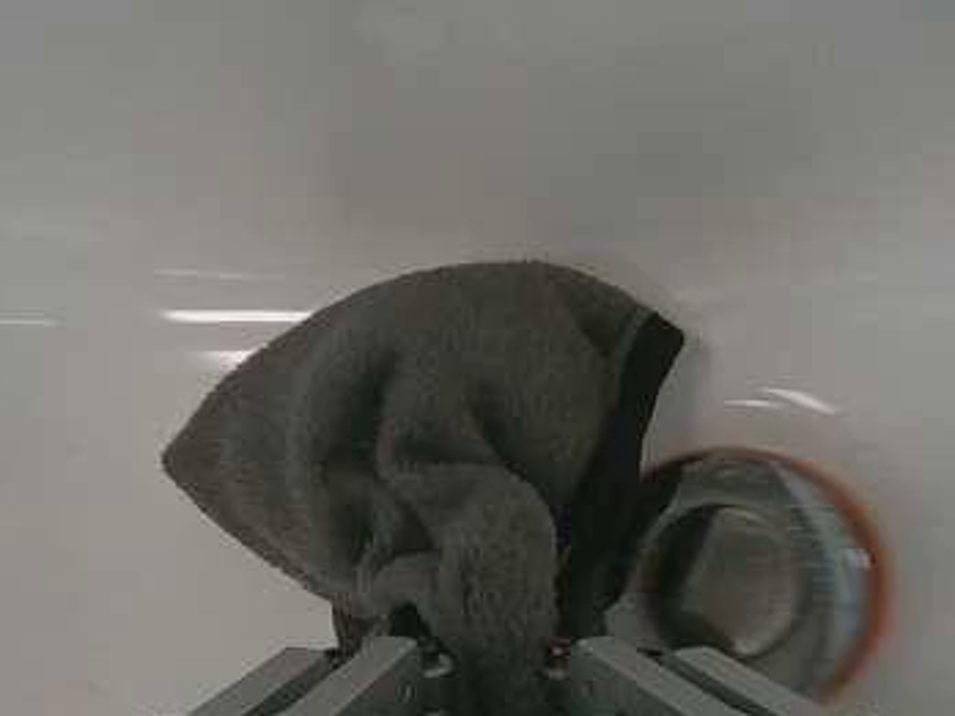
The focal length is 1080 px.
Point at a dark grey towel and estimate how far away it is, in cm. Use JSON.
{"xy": [429, 448], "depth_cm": 20.5}
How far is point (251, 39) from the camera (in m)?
0.224
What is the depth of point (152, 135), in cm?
24.6
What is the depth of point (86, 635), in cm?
27.3
